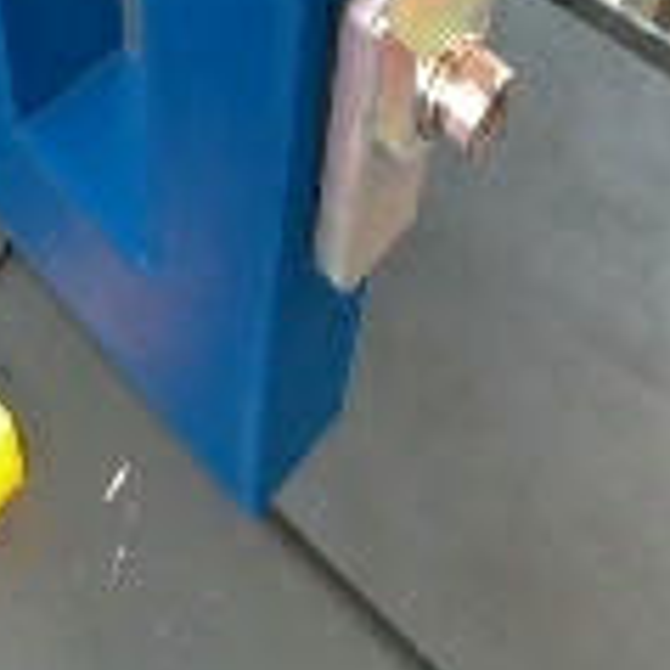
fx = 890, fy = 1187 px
Q: Which one is farther, camera-wise: point (x=115, y=312) or point (x=560, y=441)?
A: Point (x=560, y=441)
Q: Let me know the depth of point (x=289, y=216).
A: 5.3 in
Q: Is it the case that point (x=177, y=14) lies farther from the camera than point (x=633, y=599)? Yes or no?
A: No
Q: Do you think point (x=2, y=182) or point (x=492, y=610) is closer to the camera?
A: Point (x=2, y=182)
Q: Could you tell me how far apart point (x=289, y=216) and point (x=115, y=312) really are?
A: 2.6 in
Q: how far between point (x=177, y=14) and point (x=492, y=610)
A: 11.0 in
